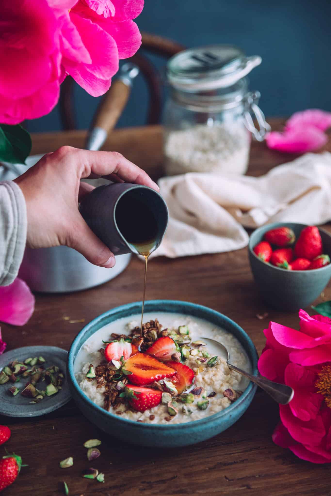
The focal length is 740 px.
greater camera distance (the metal wire clasp, the sliced strawberry at (x=146, y=369)): metal wire clasp
greater camera distance (the whole red strawberry at (x=308, y=243), the teal ceramic bowl at (x=161, y=430)): whole red strawberry
greater camera distance (the glass jar lid, the metal spoon): glass jar lid
greater camera distance (pixel (x=40, y=169), pixel (x=143, y=322)): pixel (x=143, y=322)
